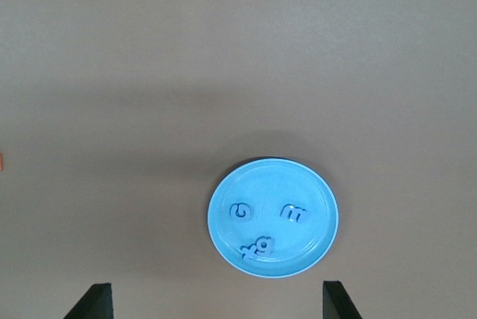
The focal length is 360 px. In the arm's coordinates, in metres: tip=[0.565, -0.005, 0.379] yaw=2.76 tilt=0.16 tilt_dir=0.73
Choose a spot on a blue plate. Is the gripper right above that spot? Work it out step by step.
Blue plate: at (272, 211)
Spot straight below the gripper: (249, 133)
Offset right in the picture ≈ 0.037 m
Offset up in the picture ≈ -0.123 m
Picture right, in the arm's axes = (cos(yaw), sin(yaw)) = (cos(2.76), sin(2.76)) = (-0.928, 0.372)
Picture up, in the arm's axes = (-sin(yaw), cos(yaw)) = (-0.372, -0.928)
Move = offset right * picture right + offset up * picture up = 0.037 * (-0.928, 0.372) + (-0.123) * (-0.372, -0.928) = (0.011, 0.128) m
Goal = tip + move = (0.565, -0.005) + (0.011, 0.128) = (0.576, 0.123) m
Distance to move = sqrt(0.011^2 + 0.128^2) = 0.128 m
Lined up (within 0.02 m)? 0.128 >= 0.02, so no
